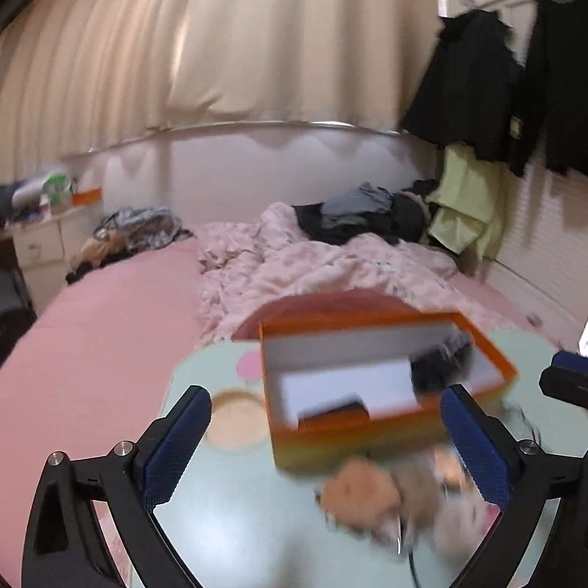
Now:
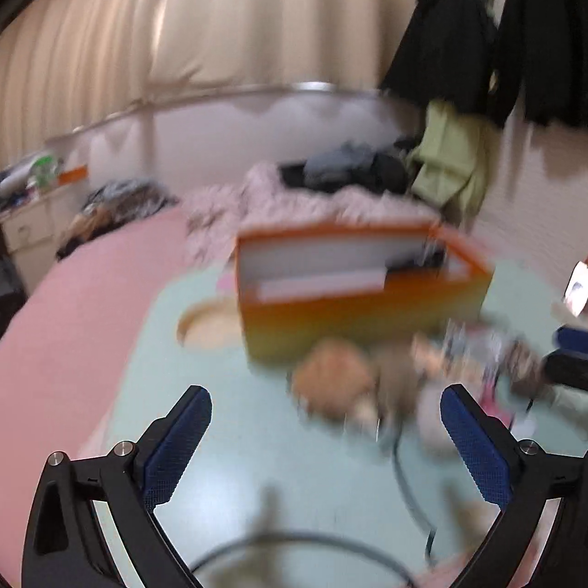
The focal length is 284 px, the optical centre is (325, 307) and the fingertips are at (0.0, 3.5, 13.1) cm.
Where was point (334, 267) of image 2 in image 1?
[357, 357]
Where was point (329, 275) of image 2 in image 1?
[351, 365]
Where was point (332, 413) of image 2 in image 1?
[358, 526]
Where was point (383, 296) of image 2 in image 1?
[410, 414]
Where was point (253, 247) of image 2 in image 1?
[277, 336]
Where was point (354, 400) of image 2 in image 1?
[379, 519]
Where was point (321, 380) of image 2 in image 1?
[348, 500]
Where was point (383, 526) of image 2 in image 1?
out of view
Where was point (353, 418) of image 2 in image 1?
[377, 531]
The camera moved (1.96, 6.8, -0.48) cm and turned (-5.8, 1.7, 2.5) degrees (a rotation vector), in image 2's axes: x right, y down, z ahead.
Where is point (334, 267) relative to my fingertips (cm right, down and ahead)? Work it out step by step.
Same point in image 1: (357, 357)
Lens distortion: small
Without the rotation = (357, 357) rotated by (5.8, -1.7, -2.5) degrees = (350, 326)
Parallax in y = 326 - 267 = 59 px
Pixels from centre = 326 - 307 = 19 px
Depth = (focal length * move down - pixels from centre * move ahead) / parallax = (284 * 6.8 - 19 * (-0.48)) / 59 = (1931.2 - (-9.12)) / 59 = 1940.32 / 59 = 32.9 cm
Right of the camera = (x - centre x) * depth / focal length = (334 - 325) * 32.9 / 284 = 1.0 cm
Down from the camera = (y - centre y) * depth / focal length = (267 - 307) * 32.9 / 284 = -4.6 cm
From the fingertips = (right, down, depth) - fingertips = (1.0, -4.6, 32.9) - (0.0, 3.5, 13.1) = (1.0, -8.1, 19.8) cm
Would the fingertips close on that exact spot? no
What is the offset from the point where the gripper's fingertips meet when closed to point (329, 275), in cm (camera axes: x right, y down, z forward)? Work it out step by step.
Same point in image 1: (351, 365)
Lens distortion: small
Without the rotation = (351, 365) rotated by (5.8, -1.7, -2.5) degrees = (344, 334)
Parallax in y = 334 - 275 = 59 px
Pixels from centre = 334 - 307 = 27 px
Depth = (focal length * move down - pixels from centre * move ahead) / parallax = (284 * 6.8 - 27 * (-0.48)) / 59 = (1931.2 - (-12.96)) / 59 = 1944.16 / 59 = 33.0 cm
Right of the camera = (x - centre x) * depth / focal length = (329 - 325) * 33.0 / 284 = 0.5 cm
Down from the camera = (y - centre y) * depth / focal length = (275 - 307) * 33.0 / 284 = -3.7 cm
From the fingertips = (right, down, depth) - fingertips = (0.5, -3.7, 33.0) - (0.0, 3.5, 13.1) = (0.5, -7.2, 19.9) cm
Would the fingertips close on that exact spot? no
